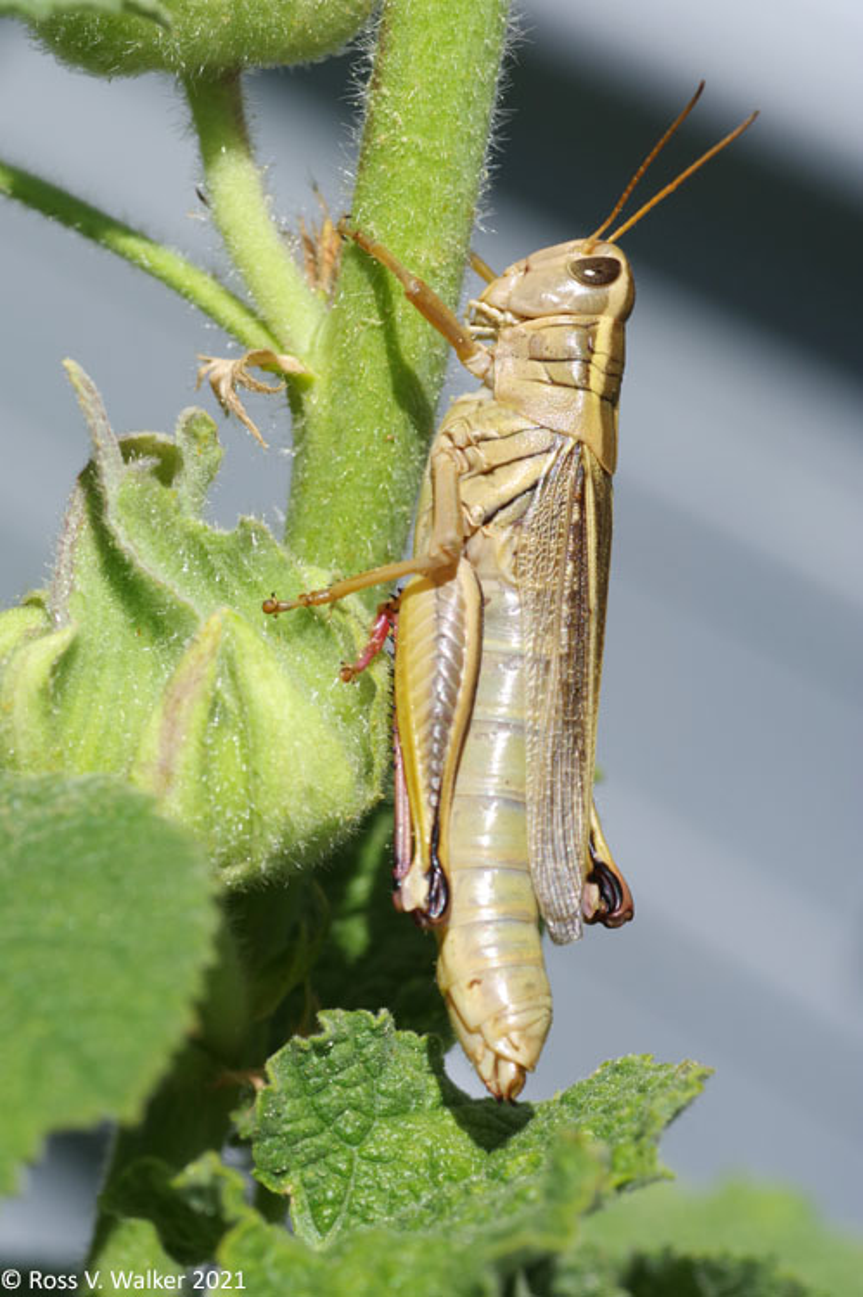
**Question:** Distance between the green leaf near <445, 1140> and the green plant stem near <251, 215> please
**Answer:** 4.2 cm

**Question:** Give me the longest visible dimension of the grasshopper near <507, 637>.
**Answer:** 5.3 cm

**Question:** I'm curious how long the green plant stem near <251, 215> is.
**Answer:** 1.3 cm

